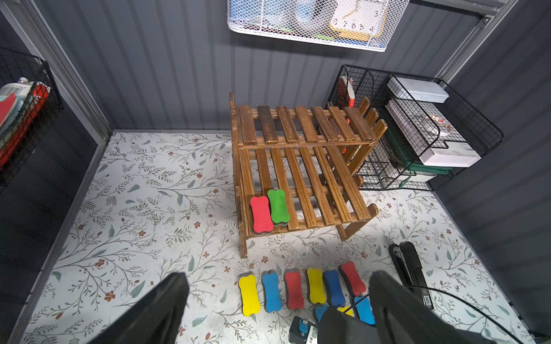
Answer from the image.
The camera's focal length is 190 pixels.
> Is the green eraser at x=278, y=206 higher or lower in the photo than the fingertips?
The green eraser at x=278, y=206 is higher in the photo.
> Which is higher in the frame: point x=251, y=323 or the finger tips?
In the frame, the finger tips appear higher than point x=251, y=323.
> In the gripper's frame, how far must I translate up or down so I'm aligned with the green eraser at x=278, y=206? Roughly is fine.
Down: 6 inches.
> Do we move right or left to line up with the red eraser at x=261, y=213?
Left.
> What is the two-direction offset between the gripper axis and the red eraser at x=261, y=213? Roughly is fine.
Left: 1 inch and down: 6 inches.
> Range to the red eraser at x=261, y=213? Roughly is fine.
Around 15 inches.
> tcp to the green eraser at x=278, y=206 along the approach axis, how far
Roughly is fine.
Around 10 inches.
